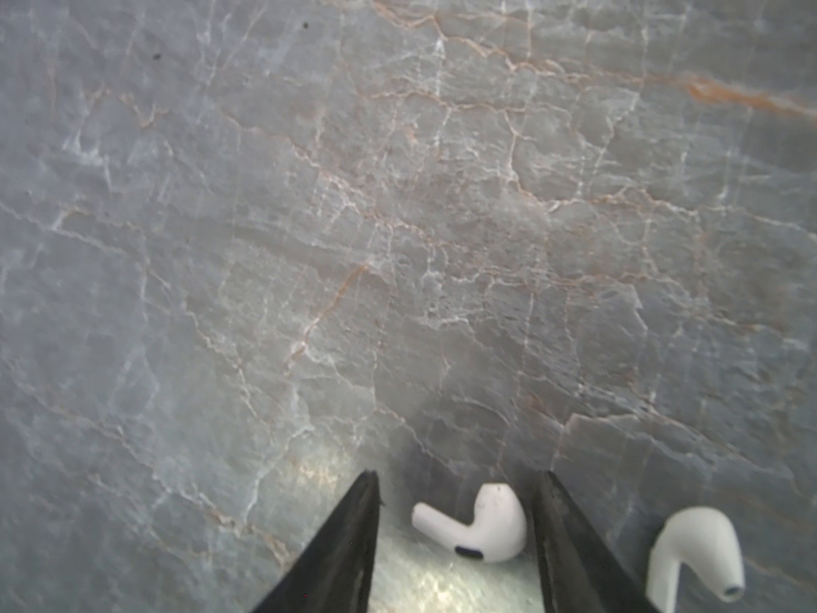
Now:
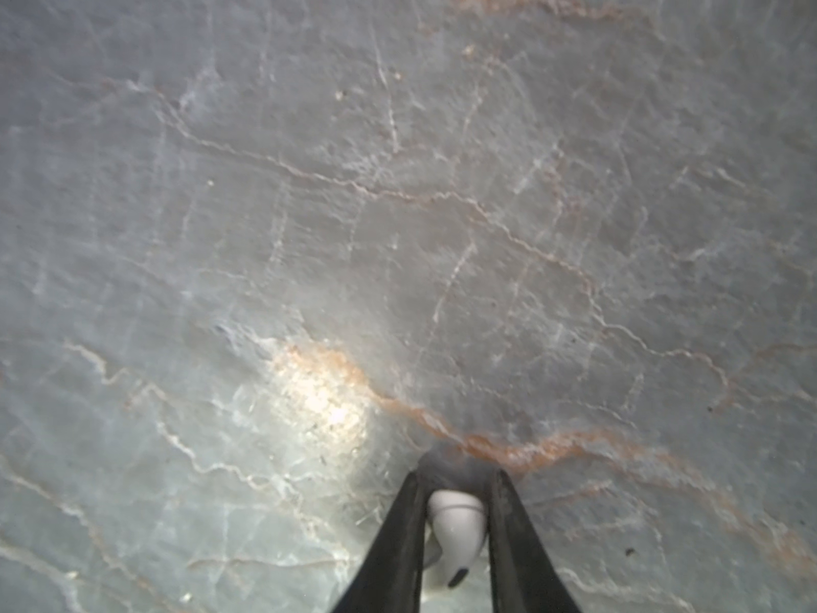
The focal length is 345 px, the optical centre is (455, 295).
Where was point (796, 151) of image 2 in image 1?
out of view
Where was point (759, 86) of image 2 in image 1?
out of view
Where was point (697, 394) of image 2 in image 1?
out of view
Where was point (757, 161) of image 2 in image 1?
out of view
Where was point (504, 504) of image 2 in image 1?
on the gripper
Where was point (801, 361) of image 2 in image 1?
out of view
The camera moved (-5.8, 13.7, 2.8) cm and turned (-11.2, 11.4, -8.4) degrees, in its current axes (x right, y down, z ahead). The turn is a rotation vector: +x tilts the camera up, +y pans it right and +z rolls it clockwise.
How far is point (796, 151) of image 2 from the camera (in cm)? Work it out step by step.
In image 1: out of view, so can't triangulate
Depth ≈ 8.8 cm
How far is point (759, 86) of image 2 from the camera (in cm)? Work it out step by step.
In image 1: out of view, so can't triangulate
Depth ≈ 8.6 cm
